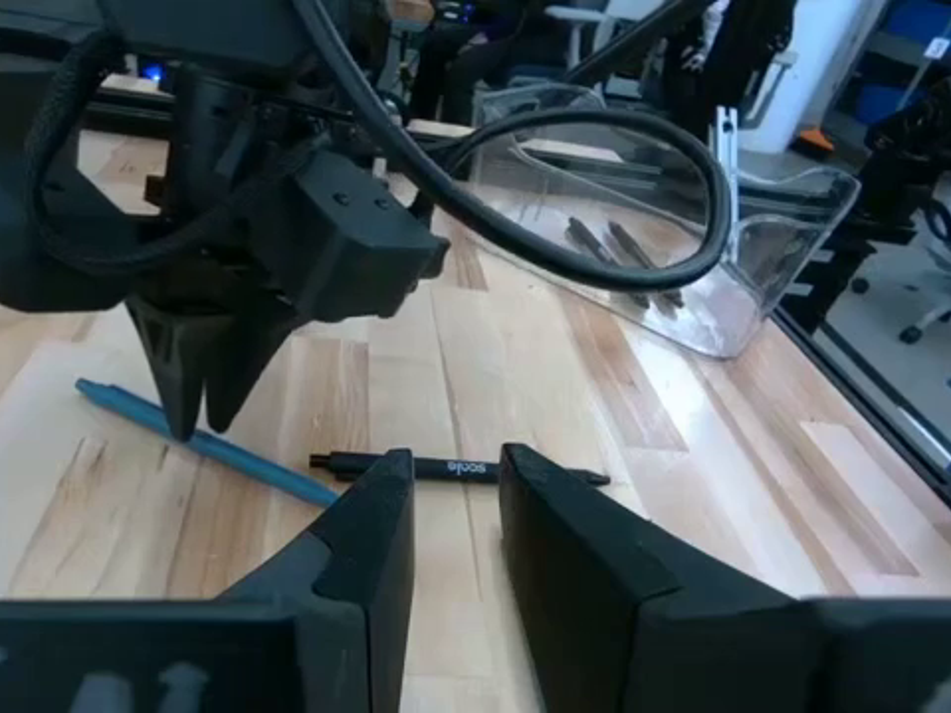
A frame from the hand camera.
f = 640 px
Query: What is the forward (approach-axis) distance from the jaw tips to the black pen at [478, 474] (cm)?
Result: I'd say 17.1 cm.
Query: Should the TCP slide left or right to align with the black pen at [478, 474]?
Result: Easy: right.
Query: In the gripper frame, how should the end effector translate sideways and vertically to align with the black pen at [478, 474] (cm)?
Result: Move the gripper 2.9 cm to the right and 9.8 cm down.
